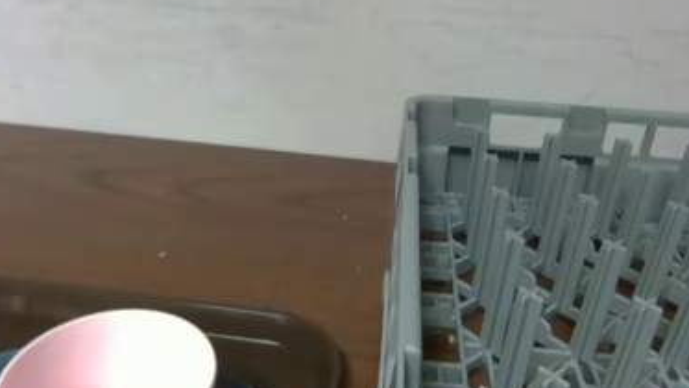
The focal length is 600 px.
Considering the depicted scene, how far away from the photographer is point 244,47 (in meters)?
0.592

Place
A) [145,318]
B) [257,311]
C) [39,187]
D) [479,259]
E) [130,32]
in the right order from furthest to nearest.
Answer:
[130,32] > [39,187] > [479,259] > [257,311] > [145,318]

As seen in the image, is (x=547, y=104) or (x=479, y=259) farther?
(x=547, y=104)

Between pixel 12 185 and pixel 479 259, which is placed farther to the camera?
pixel 12 185

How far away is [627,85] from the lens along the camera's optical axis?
0.543 m

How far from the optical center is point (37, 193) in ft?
1.738

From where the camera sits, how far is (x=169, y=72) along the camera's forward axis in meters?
0.617

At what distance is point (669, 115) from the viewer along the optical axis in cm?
47.1

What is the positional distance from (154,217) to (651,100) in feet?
1.479

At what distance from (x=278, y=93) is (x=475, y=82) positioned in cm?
19.2

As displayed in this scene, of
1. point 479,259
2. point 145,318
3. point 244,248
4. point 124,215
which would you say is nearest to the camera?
point 145,318

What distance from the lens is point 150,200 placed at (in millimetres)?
523

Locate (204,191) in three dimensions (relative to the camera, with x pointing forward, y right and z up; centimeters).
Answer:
(54.5, -12.6, 0.2)

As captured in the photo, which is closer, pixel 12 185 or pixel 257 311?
pixel 257 311

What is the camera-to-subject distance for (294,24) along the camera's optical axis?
57.5 centimetres

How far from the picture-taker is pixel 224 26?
58.7 centimetres

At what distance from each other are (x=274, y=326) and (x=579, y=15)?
379mm

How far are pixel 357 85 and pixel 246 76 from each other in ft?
0.364

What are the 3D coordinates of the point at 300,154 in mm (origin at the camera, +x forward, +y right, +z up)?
(627, -45, 40)

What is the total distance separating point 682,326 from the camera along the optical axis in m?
0.334

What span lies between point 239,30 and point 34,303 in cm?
32.1

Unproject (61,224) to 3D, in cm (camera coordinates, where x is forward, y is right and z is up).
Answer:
(48.2, -22.6, -2.5)

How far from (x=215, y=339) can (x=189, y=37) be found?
1.129 ft
